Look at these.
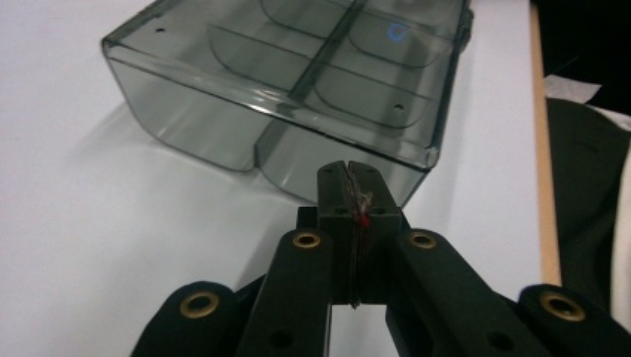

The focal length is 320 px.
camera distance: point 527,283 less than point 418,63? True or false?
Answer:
true
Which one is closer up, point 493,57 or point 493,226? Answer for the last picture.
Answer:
point 493,226
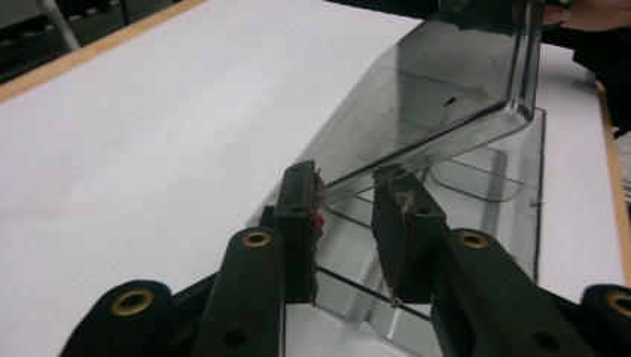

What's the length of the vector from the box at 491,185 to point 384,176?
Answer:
17.6 centimeters
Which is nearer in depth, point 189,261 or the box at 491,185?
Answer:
point 189,261
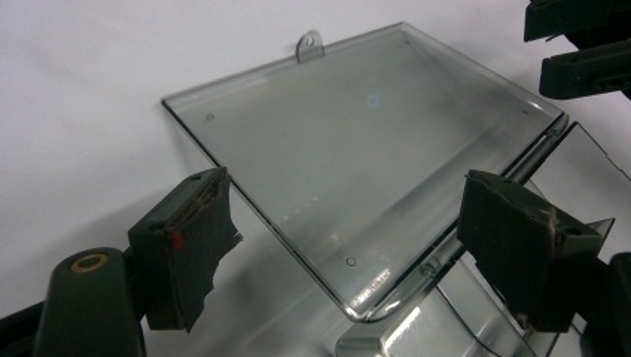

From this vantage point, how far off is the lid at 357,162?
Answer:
17.1 centimeters
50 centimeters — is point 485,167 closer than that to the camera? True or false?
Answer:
true
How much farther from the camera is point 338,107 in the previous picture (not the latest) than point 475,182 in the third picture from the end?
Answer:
13.2 centimeters
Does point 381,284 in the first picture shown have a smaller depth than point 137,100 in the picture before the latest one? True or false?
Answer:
true
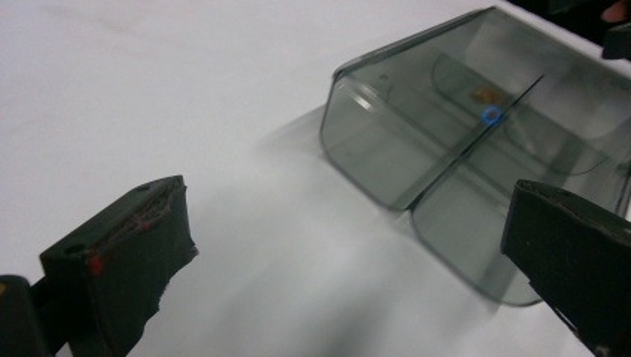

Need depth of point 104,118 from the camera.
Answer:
16.0 centimeters
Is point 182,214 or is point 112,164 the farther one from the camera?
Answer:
point 112,164
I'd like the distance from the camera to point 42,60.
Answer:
17.7 centimeters
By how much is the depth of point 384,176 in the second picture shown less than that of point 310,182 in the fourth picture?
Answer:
7.0 centimeters
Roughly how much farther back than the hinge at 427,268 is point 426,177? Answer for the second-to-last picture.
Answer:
7.8 centimeters
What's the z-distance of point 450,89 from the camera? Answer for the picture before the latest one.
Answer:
22.9 centimeters
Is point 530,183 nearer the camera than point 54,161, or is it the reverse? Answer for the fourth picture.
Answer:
point 530,183
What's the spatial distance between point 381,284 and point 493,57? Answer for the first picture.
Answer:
21.9 centimeters
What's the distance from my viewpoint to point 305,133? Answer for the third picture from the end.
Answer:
27.1 centimeters
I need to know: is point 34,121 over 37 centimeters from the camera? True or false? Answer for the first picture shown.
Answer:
false
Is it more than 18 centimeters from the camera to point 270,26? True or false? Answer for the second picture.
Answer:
true
